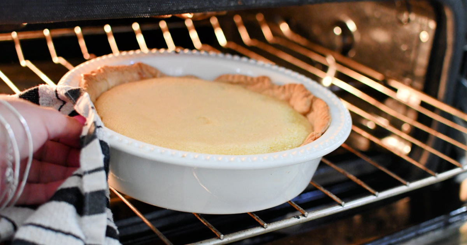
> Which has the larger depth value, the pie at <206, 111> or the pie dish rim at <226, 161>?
pie
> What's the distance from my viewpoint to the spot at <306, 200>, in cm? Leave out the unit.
56.5
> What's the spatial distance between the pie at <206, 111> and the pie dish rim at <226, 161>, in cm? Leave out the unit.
12.1
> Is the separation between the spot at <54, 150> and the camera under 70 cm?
yes
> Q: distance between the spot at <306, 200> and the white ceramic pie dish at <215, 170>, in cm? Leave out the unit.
18.4
